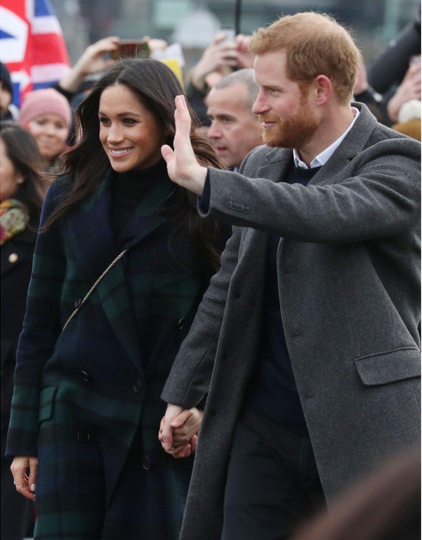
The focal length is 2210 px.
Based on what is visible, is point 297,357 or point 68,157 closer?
point 297,357

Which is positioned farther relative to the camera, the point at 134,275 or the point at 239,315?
the point at 134,275

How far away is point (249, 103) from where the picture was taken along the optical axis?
11.5m

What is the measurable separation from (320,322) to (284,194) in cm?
56

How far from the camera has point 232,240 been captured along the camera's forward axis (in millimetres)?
7289

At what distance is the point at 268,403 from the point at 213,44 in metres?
9.85

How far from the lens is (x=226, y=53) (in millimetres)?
15758

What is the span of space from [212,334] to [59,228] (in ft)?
3.63

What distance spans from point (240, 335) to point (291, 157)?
0.58 m

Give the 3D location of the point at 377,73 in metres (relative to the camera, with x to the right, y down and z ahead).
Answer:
(1.33, -1.57, 17.64)

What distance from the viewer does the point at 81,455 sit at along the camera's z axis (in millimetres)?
7855

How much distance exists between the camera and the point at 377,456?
19.9 ft

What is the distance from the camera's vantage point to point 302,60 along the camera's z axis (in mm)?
6340

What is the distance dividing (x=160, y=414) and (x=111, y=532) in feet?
1.50

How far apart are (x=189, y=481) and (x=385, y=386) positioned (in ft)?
6.90

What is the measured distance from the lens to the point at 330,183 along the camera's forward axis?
6309 mm

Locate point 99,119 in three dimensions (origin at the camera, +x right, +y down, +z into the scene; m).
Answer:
(-0.41, -0.55, 8.06)

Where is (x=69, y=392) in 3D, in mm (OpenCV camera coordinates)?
(-508, 441, 7926)

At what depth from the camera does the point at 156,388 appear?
7879 millimetres

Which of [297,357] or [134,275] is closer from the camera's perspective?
[297,357]

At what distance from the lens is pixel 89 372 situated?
7.91 m
